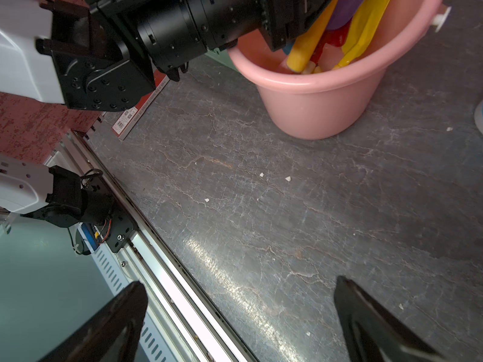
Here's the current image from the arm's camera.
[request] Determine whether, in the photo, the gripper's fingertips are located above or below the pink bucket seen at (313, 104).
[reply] below
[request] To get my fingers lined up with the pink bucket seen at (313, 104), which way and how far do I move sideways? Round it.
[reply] right: 9 cm
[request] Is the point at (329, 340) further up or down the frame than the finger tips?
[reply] down
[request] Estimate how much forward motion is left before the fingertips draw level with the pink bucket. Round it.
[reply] approximately 19 cm
